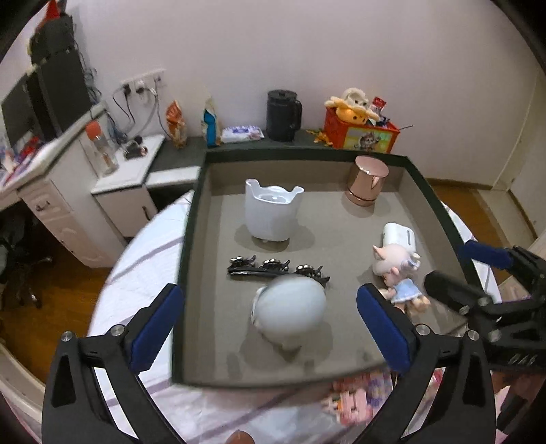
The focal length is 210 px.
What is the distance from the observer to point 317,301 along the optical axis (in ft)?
0.397

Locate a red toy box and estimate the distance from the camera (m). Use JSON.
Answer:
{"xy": [360, 132], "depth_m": 0.798}

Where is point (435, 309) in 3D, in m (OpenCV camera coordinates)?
(0.186, 0.094, 0.163)

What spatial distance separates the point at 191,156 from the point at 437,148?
1.671 meters

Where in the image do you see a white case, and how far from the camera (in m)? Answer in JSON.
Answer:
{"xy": [399, 236], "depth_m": 0.198}

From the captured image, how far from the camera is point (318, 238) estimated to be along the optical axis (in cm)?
22.1

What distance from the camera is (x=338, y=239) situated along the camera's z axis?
222 mm

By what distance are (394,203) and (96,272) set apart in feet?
4.541

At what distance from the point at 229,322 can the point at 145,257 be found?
11.9 centimetres

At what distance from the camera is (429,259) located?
7.98 inches

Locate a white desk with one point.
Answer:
[61,191]

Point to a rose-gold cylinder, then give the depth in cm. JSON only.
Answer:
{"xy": [366, 181], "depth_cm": 22.6}

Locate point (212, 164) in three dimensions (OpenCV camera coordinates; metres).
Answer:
(-0.066, -0.071, 0.238)

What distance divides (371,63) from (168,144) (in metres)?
1.108

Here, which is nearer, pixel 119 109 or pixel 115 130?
pixel 119 109

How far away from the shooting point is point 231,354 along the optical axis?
0.148 m

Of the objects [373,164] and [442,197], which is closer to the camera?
[373,164]

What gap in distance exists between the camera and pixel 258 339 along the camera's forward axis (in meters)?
0.158

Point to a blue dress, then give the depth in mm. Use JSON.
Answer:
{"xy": [401, 275], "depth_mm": 160}

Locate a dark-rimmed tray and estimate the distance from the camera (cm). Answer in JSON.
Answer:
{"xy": [191, 273], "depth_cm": 16.2}

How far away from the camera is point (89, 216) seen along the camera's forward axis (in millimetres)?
678

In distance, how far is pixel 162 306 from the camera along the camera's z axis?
0.084 m

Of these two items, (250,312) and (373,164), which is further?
(373,164)
